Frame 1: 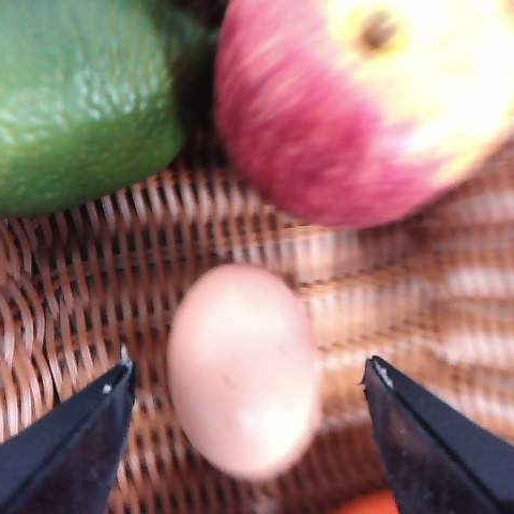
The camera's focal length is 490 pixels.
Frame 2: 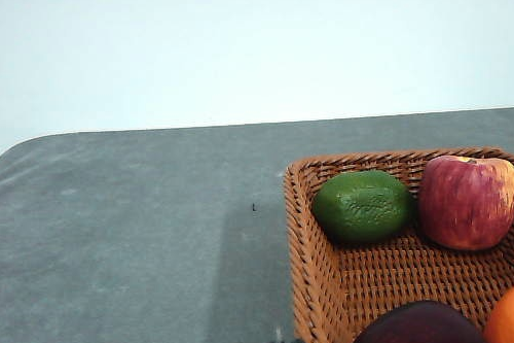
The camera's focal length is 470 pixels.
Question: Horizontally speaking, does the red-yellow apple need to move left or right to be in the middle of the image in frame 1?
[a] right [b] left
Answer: b

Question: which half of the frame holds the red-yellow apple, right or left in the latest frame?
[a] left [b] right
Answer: b

